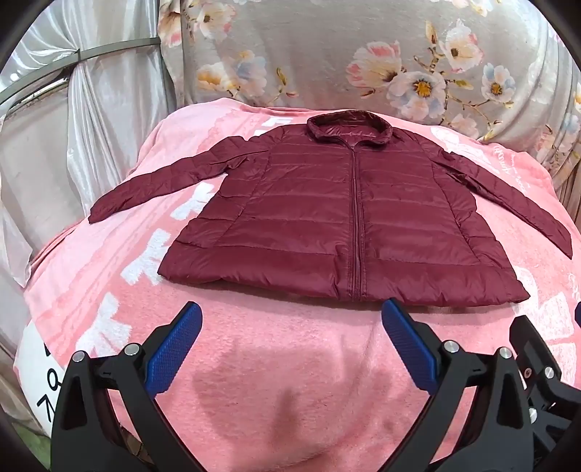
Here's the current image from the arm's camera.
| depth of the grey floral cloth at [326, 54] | 506 mm |
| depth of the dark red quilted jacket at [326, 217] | 300 mm |
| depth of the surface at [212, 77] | 633 mm |
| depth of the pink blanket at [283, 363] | 187 mm |
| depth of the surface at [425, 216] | 288 mm |
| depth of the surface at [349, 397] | 155 mm |
